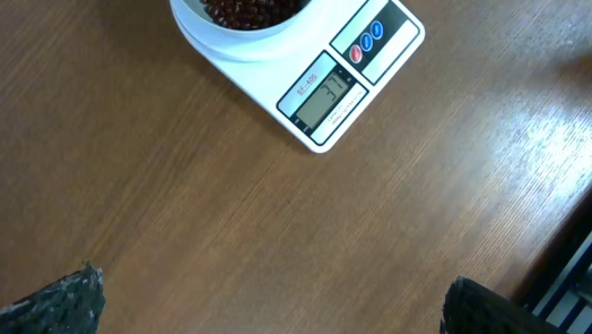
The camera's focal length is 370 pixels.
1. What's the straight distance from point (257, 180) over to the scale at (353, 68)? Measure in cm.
Approximately 13.4 cm.
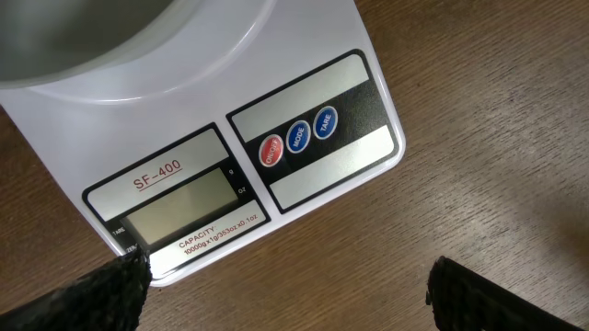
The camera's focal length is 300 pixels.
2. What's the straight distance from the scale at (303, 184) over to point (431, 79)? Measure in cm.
Approximately 9.1 cm.
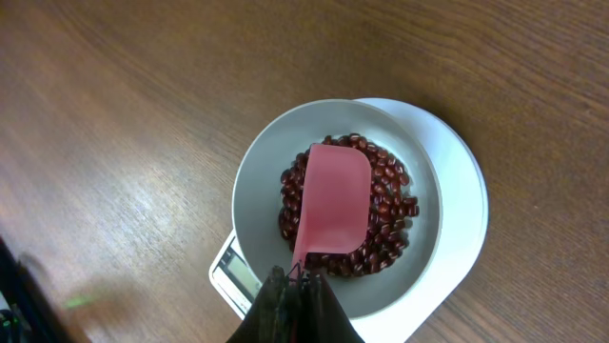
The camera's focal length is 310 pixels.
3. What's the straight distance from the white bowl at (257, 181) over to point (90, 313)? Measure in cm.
Approximately 32.1 cm.
